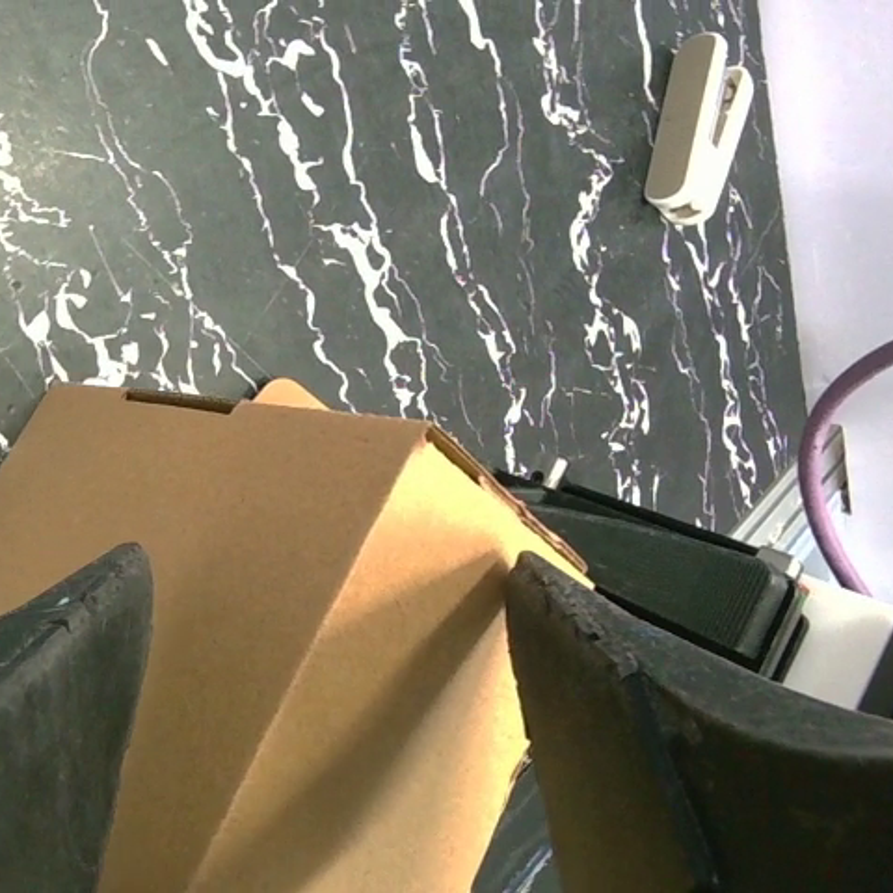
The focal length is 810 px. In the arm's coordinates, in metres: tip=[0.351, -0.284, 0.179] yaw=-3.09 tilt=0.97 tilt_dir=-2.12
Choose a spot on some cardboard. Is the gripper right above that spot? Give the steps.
Cardboard: pixel (326, 748)
Spot straight below the gripper: (324, 549)
Error right in the image ≈ -0.013 m
Error up in the image ≈ -0.028 m
Image right, in the arm's axes = (cos(yaw), sin(yaw)) = (cos(-3.09), sin(-3.09)) = (-0.999, -0.052)
Image up, in the arm's axes = (-sin(yaw), cos(yaw)) = (0.052, -0.999)
Move = error right × image right + error up × image up = -0.013 × (-0.999, -0.052) + (-0.028) × (0.052, -0.999) = (0.012, 0.029) m
Target = tip + move = (0.351, -0.284) + (0.012, 0.029) = (0.363, -0.255) m
Distance to move = √(0.012² + 0.029²) = 0.031 m
Lined up (within 0.02 m)? 0.031 ≥ 0.02, so no
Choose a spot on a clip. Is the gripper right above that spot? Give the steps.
Clip: pixel (709, 88)
Spot straight below the gripper: (324, 549)
Error right in the image ≈ 0.386 m
Error up in the image ≈ 0.187 m
Image right, in the arm's axes = (cos(yaw), sin(yaw)) = (cos(-3.09), sin(-3.09)) = (-0.999, -0.052)
Image up, in the arm's axes = (-sin(yaw), cos(yaw)) = (0.052, -0.999)
Move = error right × image right + error up × image up = 0.386 × (-0.999, -0.052) + 0.187 × (0.052, -0.999) = (-0.376, -0.207) m
Target = tip + move = (0.351, -0.284) + (-0.376, -0.207) = (-0.025, -0.491) m
Distance to move = √((-0.376)² + (-0.207)²) = 0.429 m
Lined up (within 0.02 m)? 0.429 ≥ 0.02, so no
